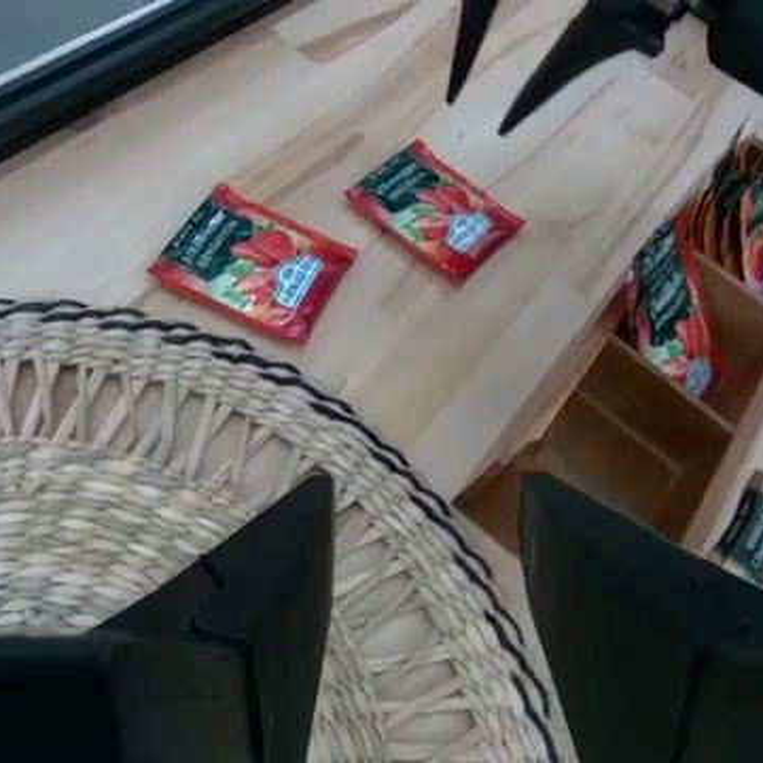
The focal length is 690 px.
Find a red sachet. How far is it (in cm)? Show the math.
Location: (244, 261)
Edge pixels: (181, 229), (325, 301)
Apparent size = sqrt((325 - 181)**2 + (301 - 229)**2) = 161 px
Actual size ~ 7.4 cm
Distance = focal length * actual size / apparent size = 690 * 7.4 / 161 = 31.7 cm
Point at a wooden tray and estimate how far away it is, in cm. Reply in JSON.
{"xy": [649, 446], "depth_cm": 30.7}
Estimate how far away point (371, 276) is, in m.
0.330
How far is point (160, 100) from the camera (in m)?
0.351
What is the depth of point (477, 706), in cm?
24.3
